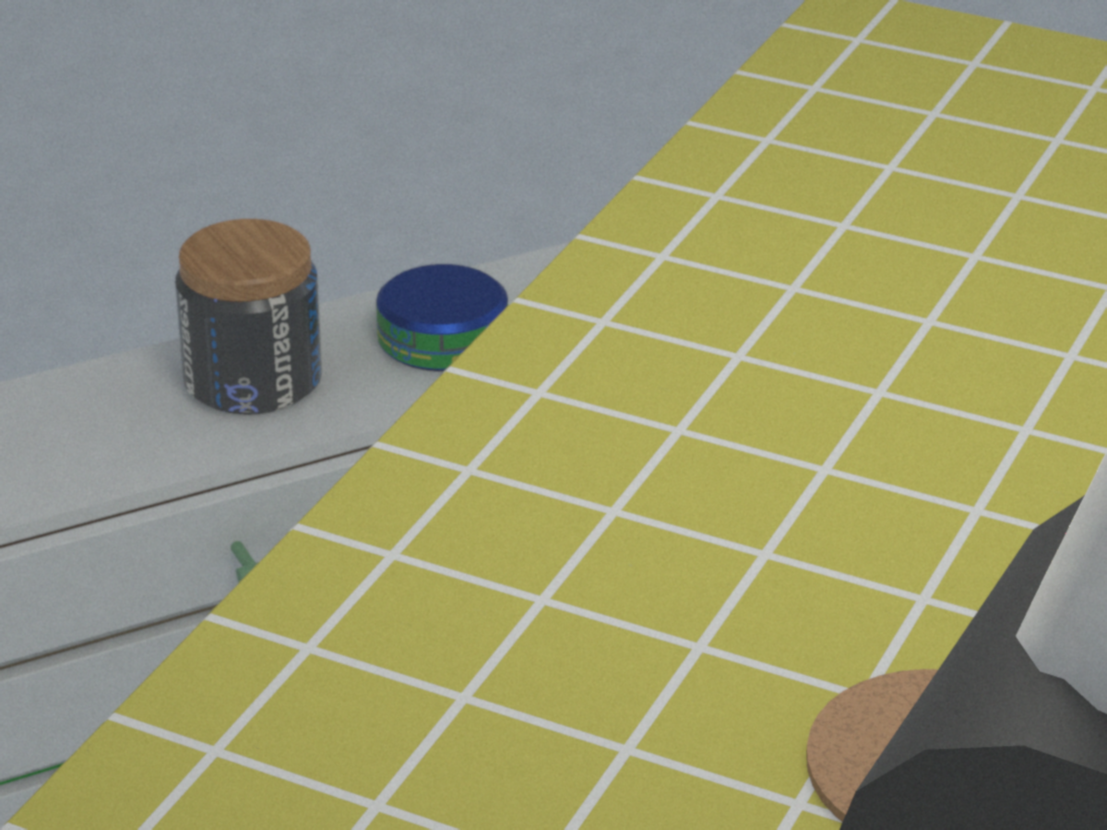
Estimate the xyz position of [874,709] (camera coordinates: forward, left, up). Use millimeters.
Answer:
(855, -103, -94)

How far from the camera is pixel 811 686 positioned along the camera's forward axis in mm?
871

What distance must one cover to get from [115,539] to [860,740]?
820 mm

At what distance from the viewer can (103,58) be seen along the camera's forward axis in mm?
3098

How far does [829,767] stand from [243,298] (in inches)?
33.24

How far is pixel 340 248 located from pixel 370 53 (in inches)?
18.08

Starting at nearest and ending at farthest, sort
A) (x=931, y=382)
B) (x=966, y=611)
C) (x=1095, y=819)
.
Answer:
1. (x=1095, y=819)
2. (x=966, y=611)
3. (x=931, y=382)

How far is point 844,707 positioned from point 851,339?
0.233 meters

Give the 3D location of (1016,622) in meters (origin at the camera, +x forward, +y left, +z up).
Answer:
(0.624, -0.108, -0.048)

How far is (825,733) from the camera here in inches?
33.26

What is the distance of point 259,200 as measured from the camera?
2.815 metres

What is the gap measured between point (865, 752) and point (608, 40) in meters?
2.377

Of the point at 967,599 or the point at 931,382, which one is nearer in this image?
the point at 967,599

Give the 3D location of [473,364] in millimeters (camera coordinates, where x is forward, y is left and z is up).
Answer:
(1034, 31, 19)

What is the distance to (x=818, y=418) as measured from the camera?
1.004 meters

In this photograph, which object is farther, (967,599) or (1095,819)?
(967,599)

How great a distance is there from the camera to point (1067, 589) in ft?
1.937

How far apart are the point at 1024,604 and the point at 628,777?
23.1cm

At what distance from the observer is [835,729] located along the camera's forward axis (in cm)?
84.7

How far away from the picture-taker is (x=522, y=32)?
10.382ft

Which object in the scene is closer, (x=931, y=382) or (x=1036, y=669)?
(x=1036, y=669)

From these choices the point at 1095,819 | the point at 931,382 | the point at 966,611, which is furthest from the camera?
the point at 931,382

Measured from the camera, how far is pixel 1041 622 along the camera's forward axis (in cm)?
60.3
